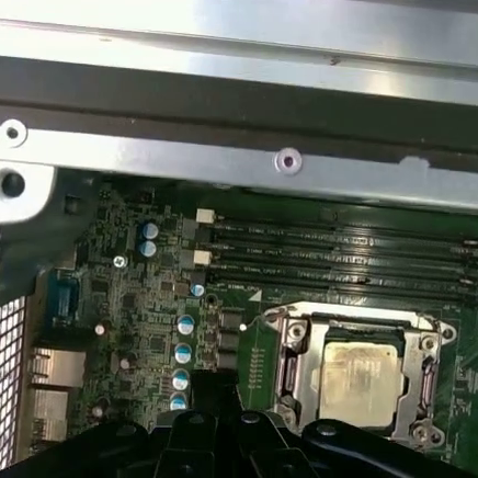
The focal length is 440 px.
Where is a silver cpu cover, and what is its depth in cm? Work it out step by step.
Pixel: (357, 365)
Edge pixels: (278, 364), (435, 382)
Apparent size = sqrt((435 - 278)^2 + (382 - 364)^2) = 158 px
True size: about 8.2 cm
Depth = focal length * true size / apparent size = 440 * 8.2 / 158 = 22.8 cm
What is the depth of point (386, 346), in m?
0.220
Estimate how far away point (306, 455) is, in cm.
10.4
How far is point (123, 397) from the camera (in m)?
0.228
